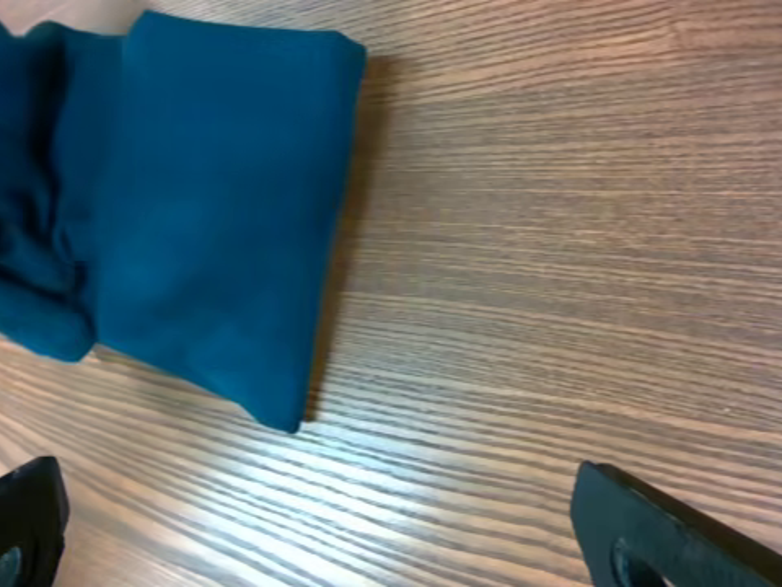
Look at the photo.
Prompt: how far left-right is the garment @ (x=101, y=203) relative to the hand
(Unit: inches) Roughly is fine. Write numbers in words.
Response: left by five inches

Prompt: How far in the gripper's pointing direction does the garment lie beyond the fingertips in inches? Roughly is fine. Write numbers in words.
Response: eight inches

